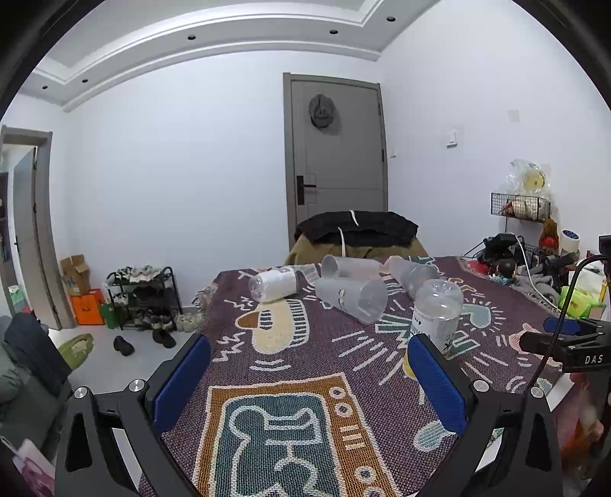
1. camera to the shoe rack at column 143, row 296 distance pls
about 159.3 centimeters
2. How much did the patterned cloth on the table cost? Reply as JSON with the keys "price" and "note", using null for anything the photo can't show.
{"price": null, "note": "The photo can't show what the cloth cost."}
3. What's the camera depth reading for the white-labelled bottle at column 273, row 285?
about 52.4 centimeters
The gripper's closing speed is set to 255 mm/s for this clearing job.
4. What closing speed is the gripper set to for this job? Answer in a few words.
255 mm/s
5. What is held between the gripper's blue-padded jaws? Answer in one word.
Nothing
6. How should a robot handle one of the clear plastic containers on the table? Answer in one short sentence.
Grip it gently around its sides so the thin plastic isn't crushed.
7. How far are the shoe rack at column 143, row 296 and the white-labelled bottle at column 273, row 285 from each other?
about 168.1 centimeters
